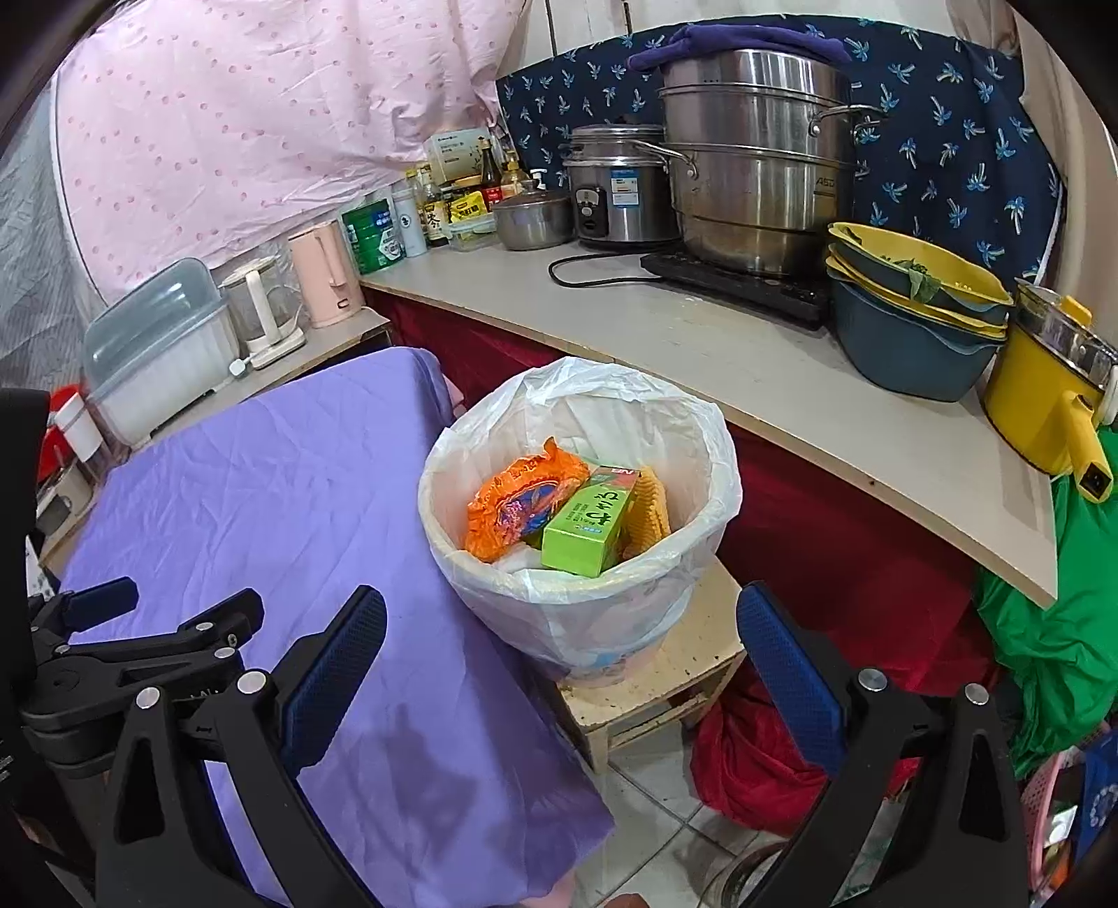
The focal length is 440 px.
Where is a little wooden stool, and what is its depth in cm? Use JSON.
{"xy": [700, 654], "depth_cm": 46.2}
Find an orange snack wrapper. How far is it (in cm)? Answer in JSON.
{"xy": [525, 493], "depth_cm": 39.9}
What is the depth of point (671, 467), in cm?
42.0
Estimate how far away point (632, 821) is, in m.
0.66
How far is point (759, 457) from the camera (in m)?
0.41
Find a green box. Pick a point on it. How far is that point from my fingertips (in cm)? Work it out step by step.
Where the fingertips would meet: at (566, 589), depth: about 12.9 cm
Green box: at (584, 534), depth: about 26.6 cm
Ahead = object depth - fingertip depth = 26.6 - 12.9 = 13.7 cm
Right of the fingertips: about 1.2 cm
Down from the fingertips: about 0.3 cm
Straight-line distance = sqrt(ahead^2 + right^2 + down^2) = sqrt(13.7^2 + 1.2^2 + 0.3^2) = 13.8 cm
